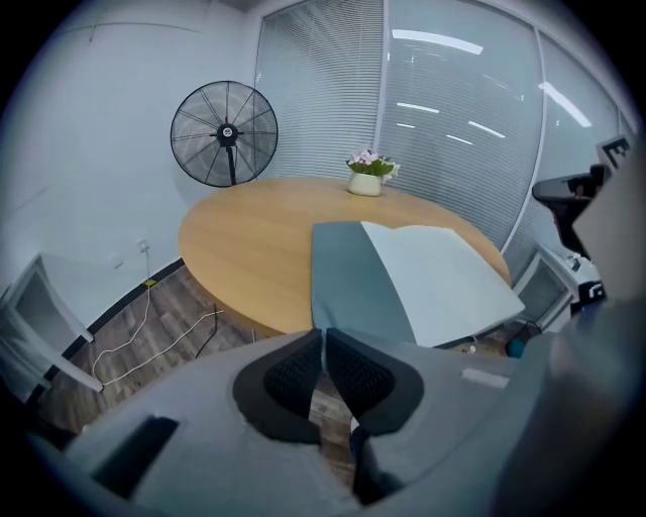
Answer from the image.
From where this photo was taken, how far away is the point at (396, 208)? I need it in metres. Tell me briefly.

About 0.443 m.

From where this photo was taken, how far away is the point at (268, 205)? I need it in metres. Tell me briefly.

About 0.361 m.

From where this photo was taken, how far away is the point at (354, 287)? I need it in metres. Tell me briefly.

About 0.146 m.

From where this photo was taken, how far away is the point at (230, 160)? I need it in metres. Tell me briefly.

About 0.947 m.

From where this photo was taken, how far away is the point at (288, 141)? I need it in metres. Tell me briefly.

About 1.026 m.

From where this photo was taken, how far away is the point at (411, 129)? I need it in metres. Tell me briefly.

About 0.687 m.

